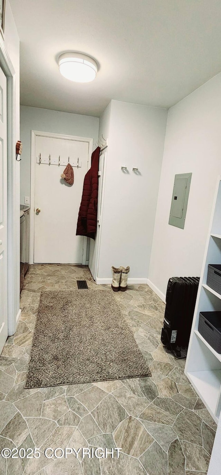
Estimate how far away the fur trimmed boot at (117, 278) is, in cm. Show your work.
Endpoints: (117, 267), (114, 291)
Actual span ≈ 32.7 cm
Span in the image = √((117 − 114)² + (291 − 267)²) = 24 px
Focal length ≈ 230 px
Distance = focal length × actual span ÷ span in the image = 230 × 32.7 ÷ 24 = 313.4 cm
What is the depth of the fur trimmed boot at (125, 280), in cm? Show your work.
Endpoints: (127, 266), (123, 291)
Actual span ≈ 35.2 cm
Span in the image = √((127 − 123)² + (291 − 266)²) = 25 px
Distance = focal length × actual span ÷ span in the image = 230 × 35.2 ÷ 25 = 323.8 cm
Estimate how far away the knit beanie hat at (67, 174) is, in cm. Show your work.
Endpoints: (69, 163), (69, 185)
Actual span ≈ 34.5 cm
Span in the image = 185 − 163 = 22 px
Distance = focal length × actual span ÷ span in the image = 230 × 34.5 ÷ 22 = 360.7 cm
